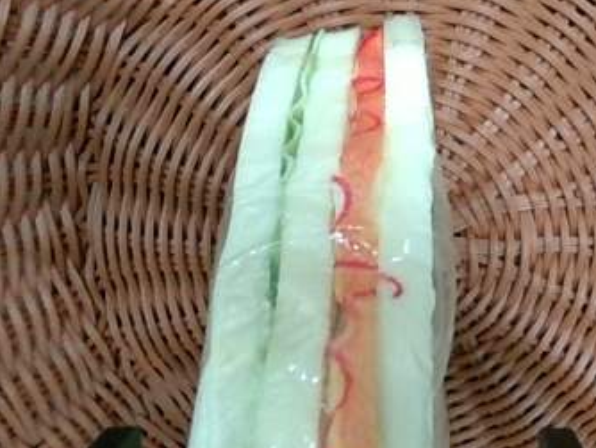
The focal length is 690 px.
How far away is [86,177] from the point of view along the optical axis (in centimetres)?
24.5

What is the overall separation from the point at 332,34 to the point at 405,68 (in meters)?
0.031

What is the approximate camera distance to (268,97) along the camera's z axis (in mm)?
187

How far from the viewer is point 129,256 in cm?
24.7

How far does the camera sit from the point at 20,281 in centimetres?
23.8

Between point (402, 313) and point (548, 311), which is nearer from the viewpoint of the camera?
point (402, 313)

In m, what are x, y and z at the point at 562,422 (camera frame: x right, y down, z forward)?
(0.091, 0.068, 0.228)

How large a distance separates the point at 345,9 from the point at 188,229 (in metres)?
0.090

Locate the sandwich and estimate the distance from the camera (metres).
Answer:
[329,373], 0.141 metres

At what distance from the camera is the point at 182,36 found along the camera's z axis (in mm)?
231

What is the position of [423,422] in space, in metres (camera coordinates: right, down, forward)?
(0.025, 0.040, 0.137)

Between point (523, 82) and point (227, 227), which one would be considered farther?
point (523, 82)

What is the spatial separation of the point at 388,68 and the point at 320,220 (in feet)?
0.158

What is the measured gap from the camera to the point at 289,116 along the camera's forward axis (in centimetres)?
17.9

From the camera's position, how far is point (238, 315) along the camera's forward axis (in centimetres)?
15.2

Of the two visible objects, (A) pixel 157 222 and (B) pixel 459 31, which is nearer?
(B) pixel 459 31

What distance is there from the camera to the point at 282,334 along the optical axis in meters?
0.146

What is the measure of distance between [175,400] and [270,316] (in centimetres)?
12.0
